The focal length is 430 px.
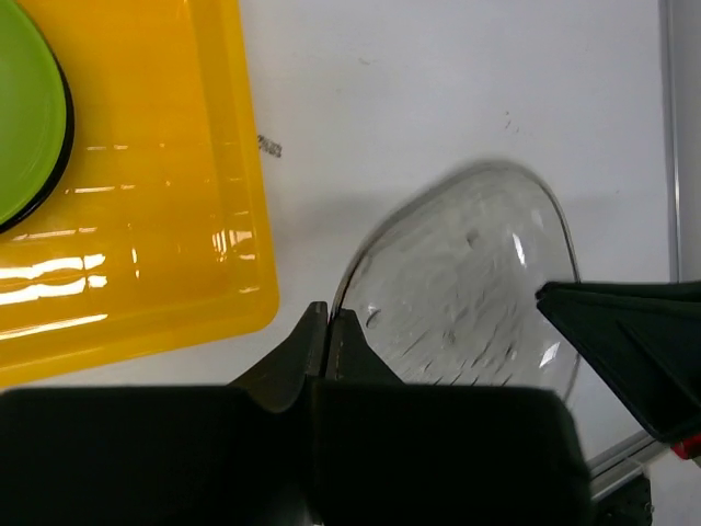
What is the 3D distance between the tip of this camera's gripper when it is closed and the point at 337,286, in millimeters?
199

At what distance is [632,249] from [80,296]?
598mm

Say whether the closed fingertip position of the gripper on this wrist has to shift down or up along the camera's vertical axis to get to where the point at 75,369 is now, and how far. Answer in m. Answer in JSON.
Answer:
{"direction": "down", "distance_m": 0.035}

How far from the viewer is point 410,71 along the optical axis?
377mm

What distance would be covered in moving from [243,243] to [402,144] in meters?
0.177

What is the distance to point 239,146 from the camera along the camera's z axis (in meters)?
0.254

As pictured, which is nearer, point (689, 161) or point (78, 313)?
point (78, 313)

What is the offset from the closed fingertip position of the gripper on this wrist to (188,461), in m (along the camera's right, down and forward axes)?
(-0.006, -0.002, -0.117)

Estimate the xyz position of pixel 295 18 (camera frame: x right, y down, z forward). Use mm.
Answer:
(-42, -190, 326)

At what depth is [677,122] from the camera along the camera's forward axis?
0.601 meters

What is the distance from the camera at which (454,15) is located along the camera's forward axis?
39.7 centimetres

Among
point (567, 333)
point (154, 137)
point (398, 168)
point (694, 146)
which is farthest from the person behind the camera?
point (694, 146)

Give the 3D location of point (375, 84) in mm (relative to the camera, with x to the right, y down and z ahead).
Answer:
(21, -153, 361)

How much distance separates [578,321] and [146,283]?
259mm

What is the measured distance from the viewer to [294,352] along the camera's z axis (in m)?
0.099

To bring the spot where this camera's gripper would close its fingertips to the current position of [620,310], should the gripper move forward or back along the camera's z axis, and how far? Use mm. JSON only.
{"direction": "forward", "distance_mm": 54}

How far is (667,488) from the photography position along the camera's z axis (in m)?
0.591

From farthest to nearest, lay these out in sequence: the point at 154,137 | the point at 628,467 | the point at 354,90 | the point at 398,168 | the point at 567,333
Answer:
the point at 628,467 > the point at 398,168 > the point at 354,90 > the point at 154,137 > the point at 567,333

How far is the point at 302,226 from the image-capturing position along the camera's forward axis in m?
0.335

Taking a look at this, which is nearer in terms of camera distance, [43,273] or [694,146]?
[43,273]

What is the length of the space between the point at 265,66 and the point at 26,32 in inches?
5.78

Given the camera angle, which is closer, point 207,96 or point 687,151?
point 207,96

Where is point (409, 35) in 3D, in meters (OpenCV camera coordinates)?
(0.051, -0.203, 0.375)

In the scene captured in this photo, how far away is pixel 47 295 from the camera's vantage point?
0.258m

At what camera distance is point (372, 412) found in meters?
0.033

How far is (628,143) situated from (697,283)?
39.9cm

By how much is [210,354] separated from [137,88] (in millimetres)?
184
